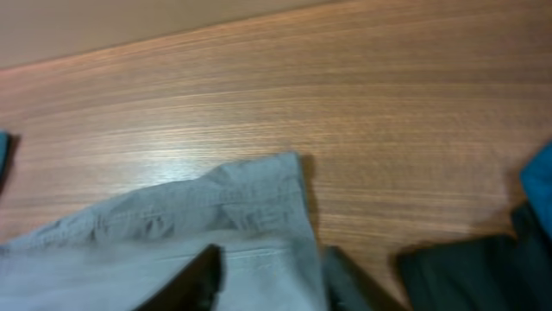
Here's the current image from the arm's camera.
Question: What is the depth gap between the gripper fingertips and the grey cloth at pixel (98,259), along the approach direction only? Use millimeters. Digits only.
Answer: 163

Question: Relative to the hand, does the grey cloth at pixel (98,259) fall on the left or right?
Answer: left

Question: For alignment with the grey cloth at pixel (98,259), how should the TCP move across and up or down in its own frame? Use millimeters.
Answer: left 199, then down 167

